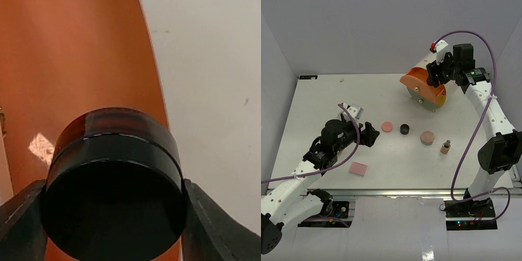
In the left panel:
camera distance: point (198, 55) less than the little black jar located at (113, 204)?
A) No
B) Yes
A
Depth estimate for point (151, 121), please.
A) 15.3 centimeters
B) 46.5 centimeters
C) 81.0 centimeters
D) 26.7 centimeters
A
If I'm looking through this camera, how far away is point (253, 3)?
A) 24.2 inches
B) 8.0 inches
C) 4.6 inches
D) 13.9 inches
B
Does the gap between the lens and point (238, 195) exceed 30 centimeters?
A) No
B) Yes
A
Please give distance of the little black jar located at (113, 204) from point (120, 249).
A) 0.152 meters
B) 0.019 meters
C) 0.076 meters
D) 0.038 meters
B
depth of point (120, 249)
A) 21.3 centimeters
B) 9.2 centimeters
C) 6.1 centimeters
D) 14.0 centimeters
D
